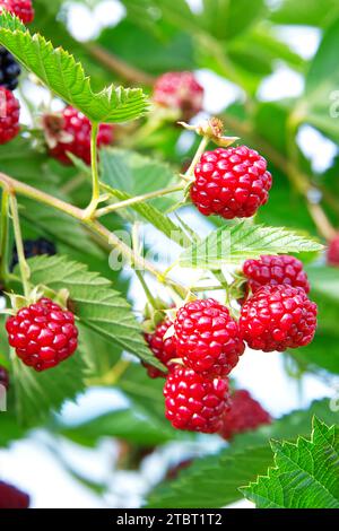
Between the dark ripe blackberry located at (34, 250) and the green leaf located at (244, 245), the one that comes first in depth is the green leaf.
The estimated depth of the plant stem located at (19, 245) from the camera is 42 cm.
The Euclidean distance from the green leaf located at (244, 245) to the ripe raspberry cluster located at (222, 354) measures 3 cm.
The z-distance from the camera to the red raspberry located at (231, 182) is 40 cm.
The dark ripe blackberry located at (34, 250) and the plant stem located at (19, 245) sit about 6 cm from each other.
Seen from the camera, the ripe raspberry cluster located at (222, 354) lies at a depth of 39 cm.
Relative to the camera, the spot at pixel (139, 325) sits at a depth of 43 cm.
